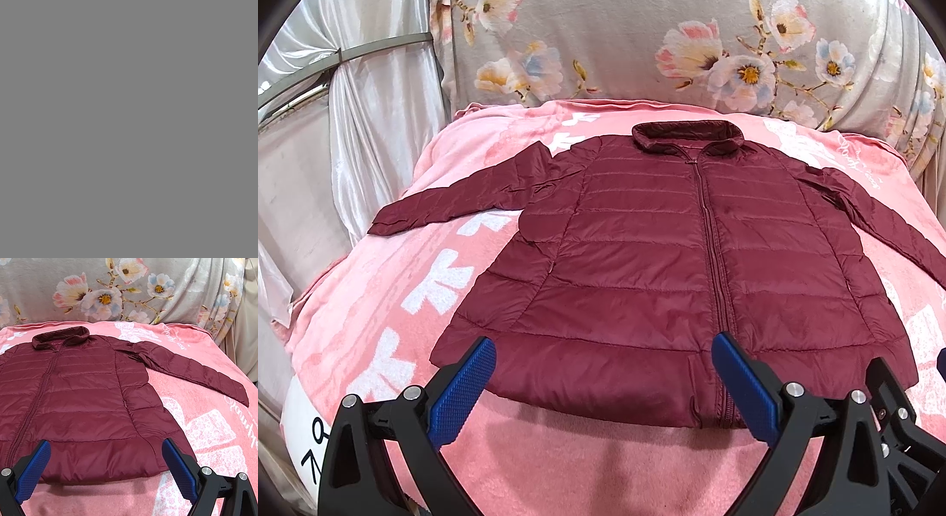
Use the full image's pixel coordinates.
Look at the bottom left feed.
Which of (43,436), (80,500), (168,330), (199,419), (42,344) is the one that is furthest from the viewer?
(168,330)

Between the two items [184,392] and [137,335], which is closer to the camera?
[184,392]

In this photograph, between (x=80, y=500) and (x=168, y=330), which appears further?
(x=168, y=330)

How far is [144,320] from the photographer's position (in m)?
0.799

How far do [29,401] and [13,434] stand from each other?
89 millimetres

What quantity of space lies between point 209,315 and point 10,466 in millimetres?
1086

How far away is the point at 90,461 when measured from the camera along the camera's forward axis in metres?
0.154

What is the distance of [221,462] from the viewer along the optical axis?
0.655 feet

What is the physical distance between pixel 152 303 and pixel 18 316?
2.439 ft

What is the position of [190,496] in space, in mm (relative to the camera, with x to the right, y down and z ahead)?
(36, 57, 58)

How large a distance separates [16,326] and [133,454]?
87.1 centimetres

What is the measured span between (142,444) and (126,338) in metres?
0.529

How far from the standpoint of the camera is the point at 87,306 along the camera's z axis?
0.653 m

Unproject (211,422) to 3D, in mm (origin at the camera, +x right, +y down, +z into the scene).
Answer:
(185, 71, 279)

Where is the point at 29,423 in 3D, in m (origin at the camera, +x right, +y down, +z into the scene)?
(-0.156, 0.055, 0.187)

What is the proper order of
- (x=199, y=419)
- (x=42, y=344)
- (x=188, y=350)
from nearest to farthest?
(x=199, y=419) → (x=42, y=344) → (x=188, y=350)

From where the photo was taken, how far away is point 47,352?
431 mm

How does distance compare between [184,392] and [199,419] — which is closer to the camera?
[199,419]

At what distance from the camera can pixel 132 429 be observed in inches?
8.66

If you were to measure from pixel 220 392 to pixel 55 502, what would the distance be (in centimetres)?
46.2

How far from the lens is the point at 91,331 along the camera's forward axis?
24.47 inches

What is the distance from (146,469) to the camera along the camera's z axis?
0.153 m

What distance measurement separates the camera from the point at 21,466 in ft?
0.196
